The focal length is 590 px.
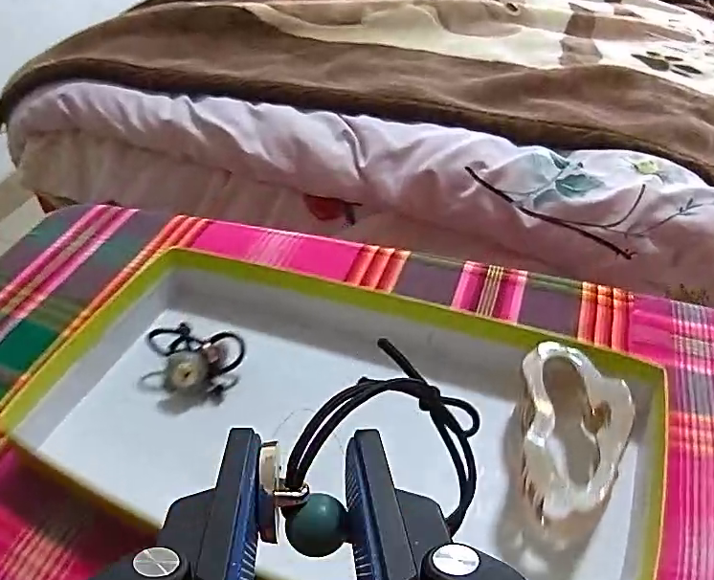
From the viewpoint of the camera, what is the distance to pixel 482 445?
260mm

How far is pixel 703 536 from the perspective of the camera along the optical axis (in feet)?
0.707

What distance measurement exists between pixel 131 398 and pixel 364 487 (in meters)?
0.215

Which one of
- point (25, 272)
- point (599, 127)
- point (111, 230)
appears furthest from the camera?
point (599, 127)

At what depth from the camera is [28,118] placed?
72.2 centimetres

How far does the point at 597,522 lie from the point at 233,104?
0.613 m

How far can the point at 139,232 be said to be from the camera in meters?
0.403

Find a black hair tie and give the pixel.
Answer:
(318,515)

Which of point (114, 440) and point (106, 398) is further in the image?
point (106, 398)

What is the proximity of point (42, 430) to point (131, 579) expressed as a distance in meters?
0.223

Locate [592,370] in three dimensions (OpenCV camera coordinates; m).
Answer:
(0.107, 0.036, 0.249)

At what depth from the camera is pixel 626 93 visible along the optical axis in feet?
2.502

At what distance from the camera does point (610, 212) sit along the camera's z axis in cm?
54.7

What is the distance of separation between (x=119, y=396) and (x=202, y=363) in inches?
2.05

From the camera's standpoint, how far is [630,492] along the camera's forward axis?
235 millimetres

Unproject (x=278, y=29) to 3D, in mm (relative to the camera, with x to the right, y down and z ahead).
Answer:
(-115, -408, 851)

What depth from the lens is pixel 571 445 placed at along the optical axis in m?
0.231

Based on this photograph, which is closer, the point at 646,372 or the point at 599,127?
the point at 646,372
